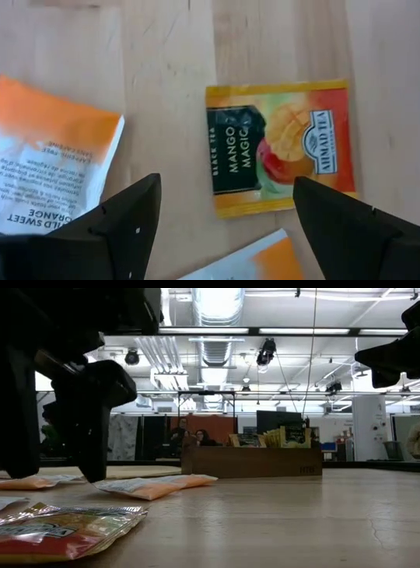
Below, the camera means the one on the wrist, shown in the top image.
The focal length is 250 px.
Input: What is the separation between the fingertips and the mango tea sachet at <280, 148>? [cm] Number only.
Output: 3.9
